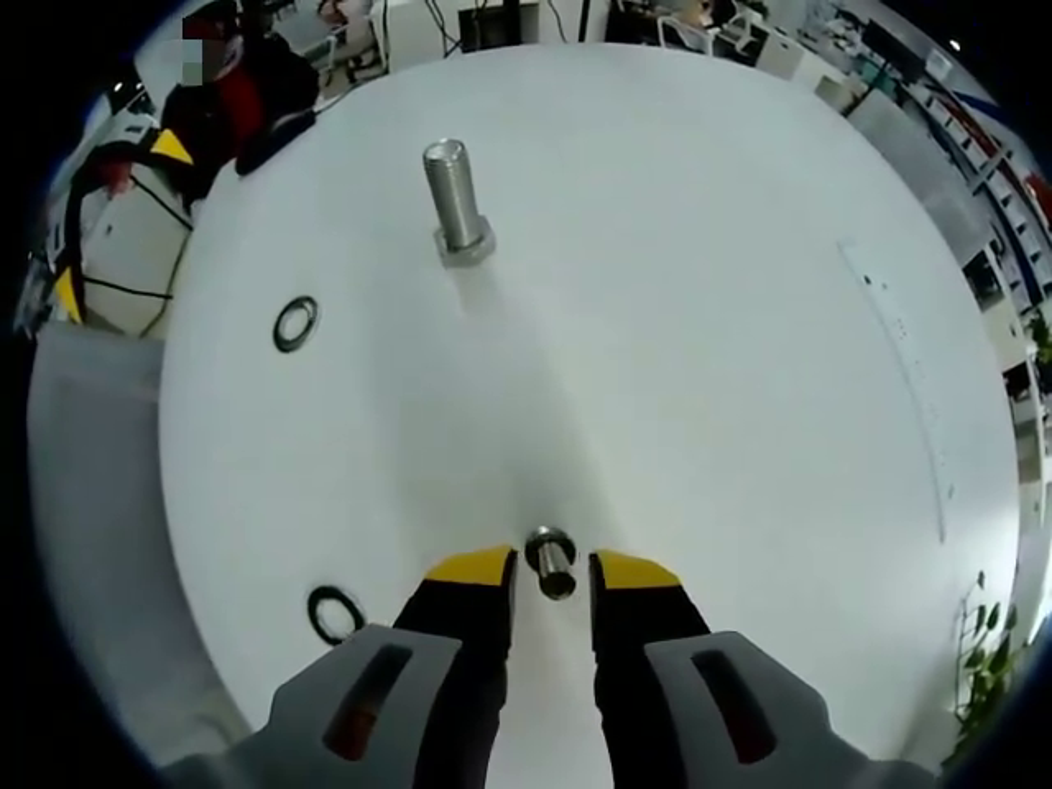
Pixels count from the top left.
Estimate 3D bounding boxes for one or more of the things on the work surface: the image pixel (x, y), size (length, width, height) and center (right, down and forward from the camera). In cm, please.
1. large silver bolt: [464, 237], [2.8, 2.2, 6.7], [-3.2, -8.5, 14.7] cm

